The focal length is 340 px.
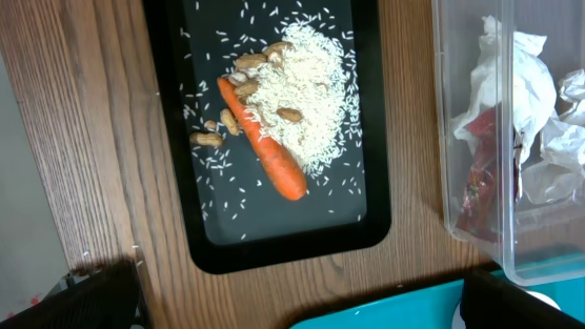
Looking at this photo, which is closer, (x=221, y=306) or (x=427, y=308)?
(x=221, y=306)

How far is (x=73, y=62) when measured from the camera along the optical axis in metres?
0.29

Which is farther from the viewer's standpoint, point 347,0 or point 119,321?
point 347,0

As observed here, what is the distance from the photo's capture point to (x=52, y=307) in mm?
67

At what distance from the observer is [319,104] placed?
1.045ft

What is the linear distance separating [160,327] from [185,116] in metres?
0.22

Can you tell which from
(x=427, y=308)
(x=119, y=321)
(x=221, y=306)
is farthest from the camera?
(x=427, y=308)

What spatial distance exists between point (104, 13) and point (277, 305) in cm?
31.9

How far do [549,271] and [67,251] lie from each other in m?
0.42

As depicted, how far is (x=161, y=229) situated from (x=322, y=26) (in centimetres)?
24.3

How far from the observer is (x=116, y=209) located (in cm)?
31.9

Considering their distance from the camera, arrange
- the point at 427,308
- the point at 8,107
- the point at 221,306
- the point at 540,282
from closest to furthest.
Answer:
the point at 540,282 < the point at 8,107 < the point at 221,306 < the point at 427,308

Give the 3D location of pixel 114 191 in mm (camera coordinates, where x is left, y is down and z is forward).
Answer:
(163, 25, 316)

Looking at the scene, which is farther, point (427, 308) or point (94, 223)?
point (427, 308)

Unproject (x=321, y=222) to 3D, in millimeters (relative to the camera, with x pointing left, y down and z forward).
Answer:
(-30, 59, 350)

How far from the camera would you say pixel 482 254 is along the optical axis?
389mm

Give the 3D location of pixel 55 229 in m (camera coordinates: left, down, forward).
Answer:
(0.216, 0.059, 0.315)

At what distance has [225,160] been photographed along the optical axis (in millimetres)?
323

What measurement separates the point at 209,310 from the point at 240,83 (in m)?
0.23

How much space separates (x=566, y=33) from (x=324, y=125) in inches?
10.76

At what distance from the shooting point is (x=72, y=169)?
30.7 cm

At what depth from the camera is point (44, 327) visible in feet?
0.21

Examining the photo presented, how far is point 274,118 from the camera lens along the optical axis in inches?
11.88
